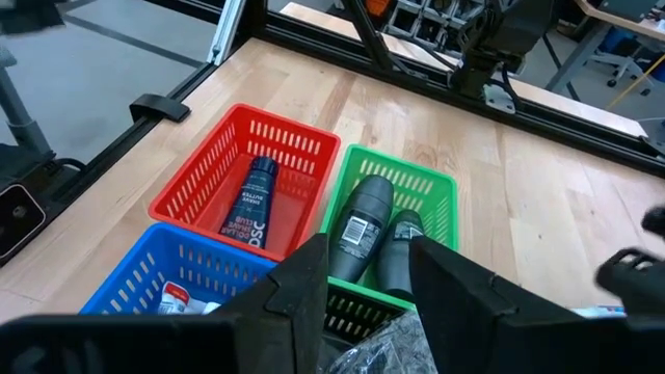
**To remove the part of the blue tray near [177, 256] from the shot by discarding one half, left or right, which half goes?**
left

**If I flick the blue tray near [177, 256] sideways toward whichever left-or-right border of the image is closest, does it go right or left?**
left

